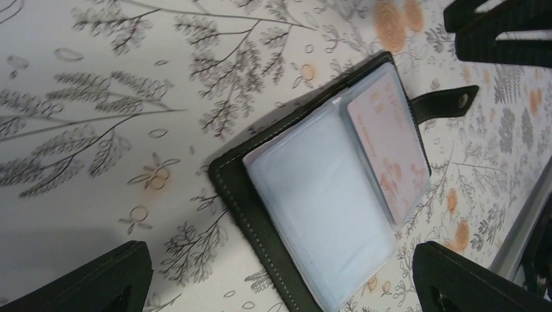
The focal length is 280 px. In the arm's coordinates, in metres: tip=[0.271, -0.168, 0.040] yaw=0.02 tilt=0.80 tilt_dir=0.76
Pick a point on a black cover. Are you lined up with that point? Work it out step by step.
Black cover: at (445, 103)
Spot straight below the gripper: (233, 238)
Gap right in the image: about 0.161 m
Gap up in the image: about 0.078 m
Image right, in the arm's axes = (cos(yaw), sin(yaw)) = (cos(0.02), sin(0.02)) = (1.000, 0.020)
Image up, in the arm's axes = (-sin(yaw), cos(yaw)) = (-0.020, 1.000)
Move = gap right * image right + gap up * image up = 0.161 * (1.000, 0.020) + 0.078 * (-0.020, 1.000) = (0.159, 0.081) m
Goal = tip + move = (0.271, -0.168) + (0.159, 0.081) = (0.430, -0.087) m
Distance to move = sqrt(0.159^2 + 0.081^2) = 0.178 m
Lined up (within 0.02 m)? 0.178 >= 0.02, so no
